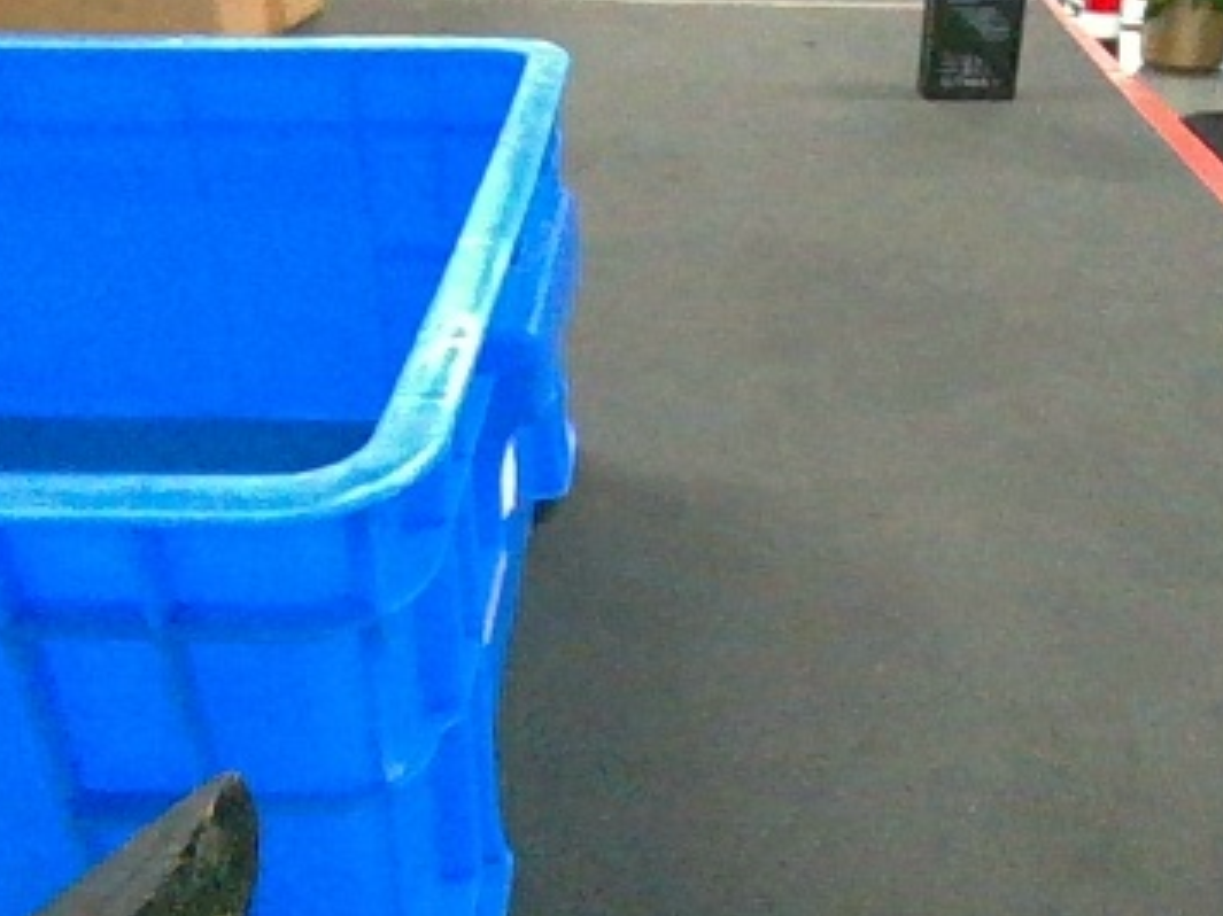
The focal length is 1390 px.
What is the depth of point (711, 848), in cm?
39.7
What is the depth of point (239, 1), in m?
1.207
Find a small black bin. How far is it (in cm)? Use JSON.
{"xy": [980, 8], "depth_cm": 110.2}
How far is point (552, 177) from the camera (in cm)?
44.2
